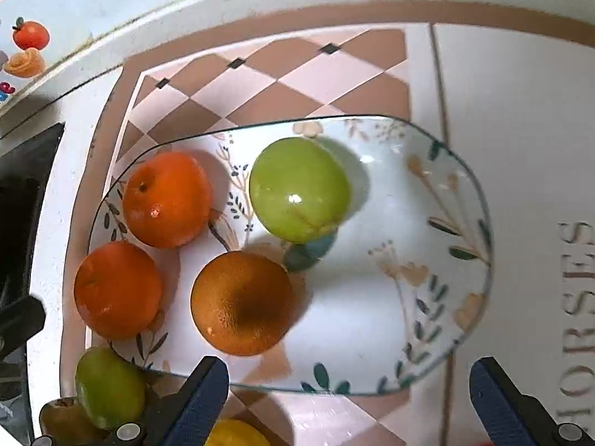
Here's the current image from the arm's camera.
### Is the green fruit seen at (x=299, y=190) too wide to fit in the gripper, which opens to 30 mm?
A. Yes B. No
A

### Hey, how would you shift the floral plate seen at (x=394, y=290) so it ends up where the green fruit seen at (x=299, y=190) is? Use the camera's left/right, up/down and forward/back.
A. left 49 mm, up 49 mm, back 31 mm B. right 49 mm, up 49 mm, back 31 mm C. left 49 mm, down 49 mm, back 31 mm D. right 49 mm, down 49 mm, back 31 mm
A

